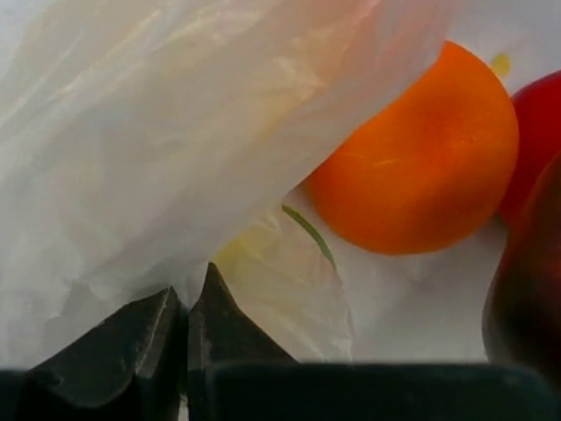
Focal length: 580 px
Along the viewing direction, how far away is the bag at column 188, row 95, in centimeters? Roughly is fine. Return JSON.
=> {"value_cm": 21}
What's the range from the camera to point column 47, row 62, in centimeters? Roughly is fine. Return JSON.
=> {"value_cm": 19}
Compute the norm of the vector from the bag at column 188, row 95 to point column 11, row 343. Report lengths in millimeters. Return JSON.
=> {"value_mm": 105}
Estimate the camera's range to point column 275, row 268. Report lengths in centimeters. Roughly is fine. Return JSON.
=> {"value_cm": 22}
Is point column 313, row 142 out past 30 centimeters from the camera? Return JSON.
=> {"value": false}
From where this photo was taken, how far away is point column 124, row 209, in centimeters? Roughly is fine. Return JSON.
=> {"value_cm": 19}
